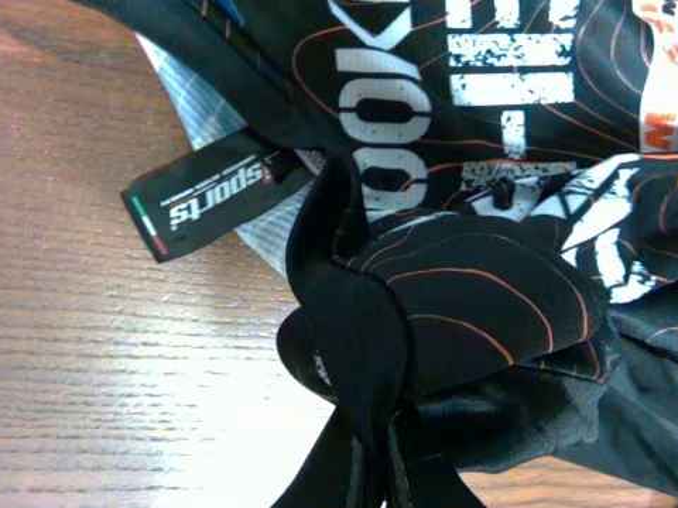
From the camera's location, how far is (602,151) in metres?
0.15

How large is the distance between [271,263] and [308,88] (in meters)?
0.06

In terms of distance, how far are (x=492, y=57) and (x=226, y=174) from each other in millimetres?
91

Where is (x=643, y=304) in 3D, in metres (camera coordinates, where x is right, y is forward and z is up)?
(0.107, 0.153, -0.018)

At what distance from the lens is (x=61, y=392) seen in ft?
0.50

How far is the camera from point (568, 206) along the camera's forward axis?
144mm

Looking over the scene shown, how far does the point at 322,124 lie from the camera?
14.1 centimetres

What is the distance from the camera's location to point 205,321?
0.16m

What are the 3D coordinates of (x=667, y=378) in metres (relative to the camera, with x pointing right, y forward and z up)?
(0.124, 0.163, -0.047)

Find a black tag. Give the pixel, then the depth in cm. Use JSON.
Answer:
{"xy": [204, 205], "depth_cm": 14.4}

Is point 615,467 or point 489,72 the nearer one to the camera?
point 489,72

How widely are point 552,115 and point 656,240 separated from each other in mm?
57

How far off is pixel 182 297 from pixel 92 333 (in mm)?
30

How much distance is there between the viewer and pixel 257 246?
153mm

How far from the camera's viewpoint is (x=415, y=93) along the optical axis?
0.464 ft

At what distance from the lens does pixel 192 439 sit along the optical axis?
161 mm

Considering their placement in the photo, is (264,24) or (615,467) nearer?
(264,24)
